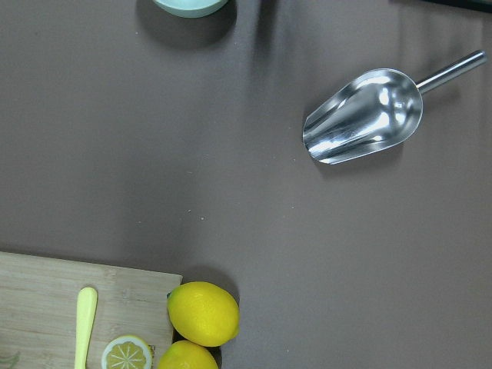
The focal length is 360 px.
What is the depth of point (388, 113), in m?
0.45
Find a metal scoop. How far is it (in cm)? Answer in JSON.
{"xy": [365, 115], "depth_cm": 45.1}
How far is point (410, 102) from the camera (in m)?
0.44
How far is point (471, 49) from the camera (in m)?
0.49
